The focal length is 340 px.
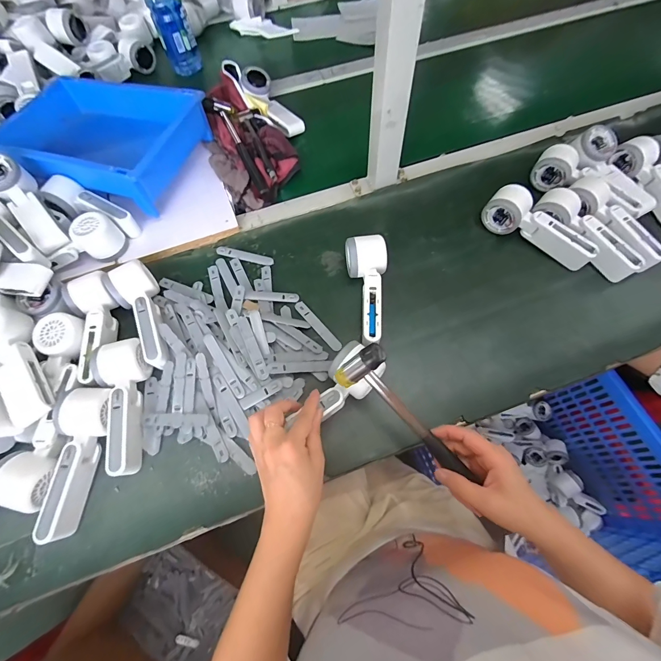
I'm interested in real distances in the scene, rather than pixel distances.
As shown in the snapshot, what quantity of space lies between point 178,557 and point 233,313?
35.00 inches

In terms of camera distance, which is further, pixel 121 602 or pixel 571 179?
pixel 121 602

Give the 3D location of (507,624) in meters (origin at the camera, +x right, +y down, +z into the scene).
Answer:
(0.121, 0.200, 0.228)

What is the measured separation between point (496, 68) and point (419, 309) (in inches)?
84.99

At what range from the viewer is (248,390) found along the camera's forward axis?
17.12 inches

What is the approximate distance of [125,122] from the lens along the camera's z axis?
0.624 m

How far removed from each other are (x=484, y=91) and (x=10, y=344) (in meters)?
2.624

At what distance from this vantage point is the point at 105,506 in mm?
404

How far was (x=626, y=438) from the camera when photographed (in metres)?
0.813

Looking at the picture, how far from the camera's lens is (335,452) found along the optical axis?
1.376 feet

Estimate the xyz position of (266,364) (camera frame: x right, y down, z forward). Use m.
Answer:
(-0.085, 0.044, 0.441)

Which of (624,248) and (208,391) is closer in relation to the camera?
(208,391)

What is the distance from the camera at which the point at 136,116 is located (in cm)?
63.2

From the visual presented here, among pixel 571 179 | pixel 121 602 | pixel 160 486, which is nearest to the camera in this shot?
pixel 160 486

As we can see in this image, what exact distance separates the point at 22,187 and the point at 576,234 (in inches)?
32.75

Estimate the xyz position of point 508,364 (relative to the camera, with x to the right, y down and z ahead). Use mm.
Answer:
(240, 46, 452)

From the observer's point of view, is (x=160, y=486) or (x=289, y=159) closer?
(x=160, y=486)

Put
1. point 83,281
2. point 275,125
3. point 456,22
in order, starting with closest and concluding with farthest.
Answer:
point 83,281 < point 275,125 < point 456,22

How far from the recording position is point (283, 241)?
551 mm

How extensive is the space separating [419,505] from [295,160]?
0.608 metres

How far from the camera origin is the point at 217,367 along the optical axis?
1.445 ft

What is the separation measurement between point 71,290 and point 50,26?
675 mm

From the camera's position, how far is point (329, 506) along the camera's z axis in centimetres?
48.8
